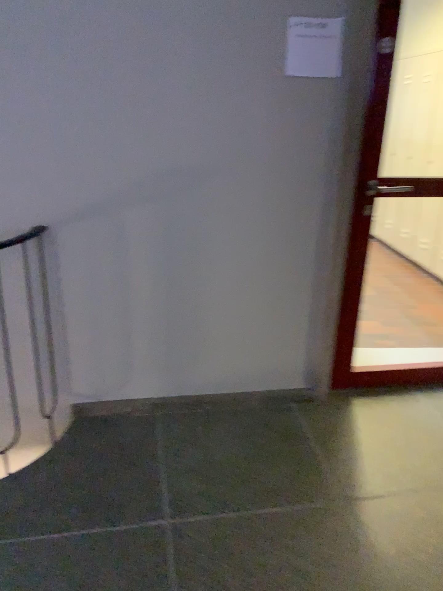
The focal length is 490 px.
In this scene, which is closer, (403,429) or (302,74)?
(302,74)

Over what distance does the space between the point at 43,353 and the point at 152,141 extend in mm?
1049

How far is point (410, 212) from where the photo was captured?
14.8ft

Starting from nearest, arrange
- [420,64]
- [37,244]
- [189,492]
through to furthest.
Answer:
1. [189,492]
2. [37,244]
3. [420,64]

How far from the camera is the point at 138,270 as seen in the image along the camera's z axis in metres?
2.14

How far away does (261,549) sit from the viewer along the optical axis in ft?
5.34

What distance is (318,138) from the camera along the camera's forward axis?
6.76 feet

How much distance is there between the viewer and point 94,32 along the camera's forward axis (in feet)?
5.86

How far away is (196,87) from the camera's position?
1.91 m

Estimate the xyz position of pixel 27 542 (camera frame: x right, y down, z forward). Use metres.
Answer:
(-0.64, 0.84, 1.63)

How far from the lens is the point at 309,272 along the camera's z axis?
7.48 ft

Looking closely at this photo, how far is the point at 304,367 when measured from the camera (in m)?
2.43

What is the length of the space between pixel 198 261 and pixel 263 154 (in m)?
0.53

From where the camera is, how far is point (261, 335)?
7.69 feet

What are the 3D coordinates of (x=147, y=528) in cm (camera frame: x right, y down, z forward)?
(-25, 83, 169)

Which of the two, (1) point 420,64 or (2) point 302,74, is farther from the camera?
(1) point 420,64

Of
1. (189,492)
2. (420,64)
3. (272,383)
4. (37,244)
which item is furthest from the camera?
(420,64)

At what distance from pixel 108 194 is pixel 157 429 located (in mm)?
1057

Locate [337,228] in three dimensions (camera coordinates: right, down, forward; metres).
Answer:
(0.53, -0.27, 2.22)

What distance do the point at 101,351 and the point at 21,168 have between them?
0.86 m

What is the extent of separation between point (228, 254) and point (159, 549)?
1.18 metres

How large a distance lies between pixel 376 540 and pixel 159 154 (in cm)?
163
